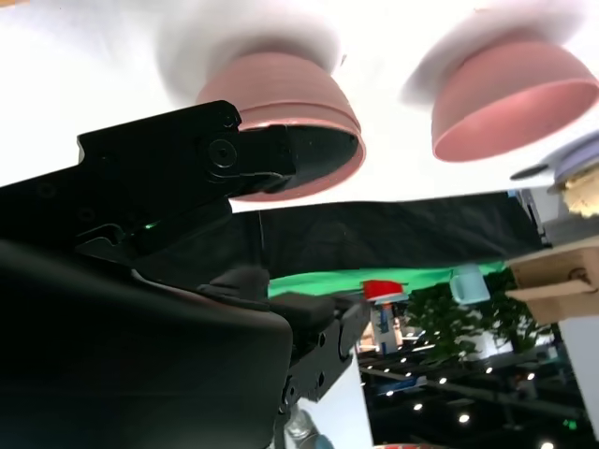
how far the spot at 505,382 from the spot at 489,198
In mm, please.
~4954 mm
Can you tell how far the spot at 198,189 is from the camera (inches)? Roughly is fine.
~3 in
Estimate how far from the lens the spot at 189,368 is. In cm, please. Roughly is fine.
~7 cm
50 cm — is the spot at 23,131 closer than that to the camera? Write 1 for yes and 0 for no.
1
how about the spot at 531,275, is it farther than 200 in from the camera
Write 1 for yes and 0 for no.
0
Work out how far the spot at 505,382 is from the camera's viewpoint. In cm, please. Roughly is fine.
~483 cm
